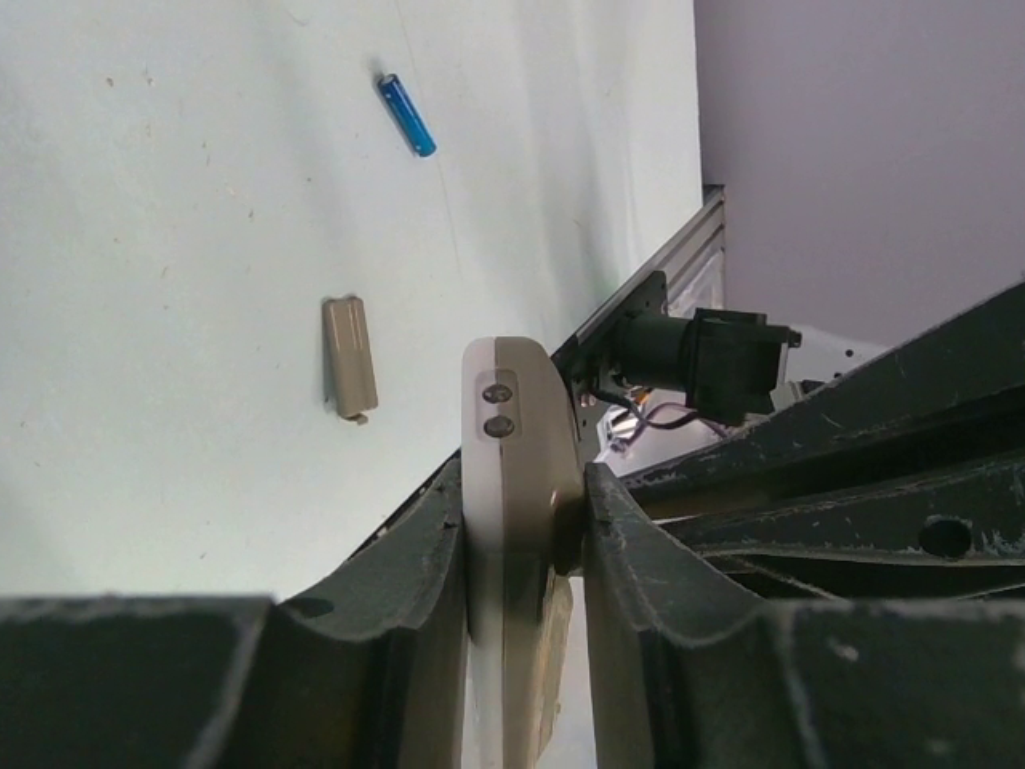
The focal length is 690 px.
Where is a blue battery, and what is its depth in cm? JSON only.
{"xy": [393, 88], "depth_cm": 33.4}
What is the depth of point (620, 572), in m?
0.086
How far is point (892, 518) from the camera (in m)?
0.142
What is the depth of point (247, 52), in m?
0.271
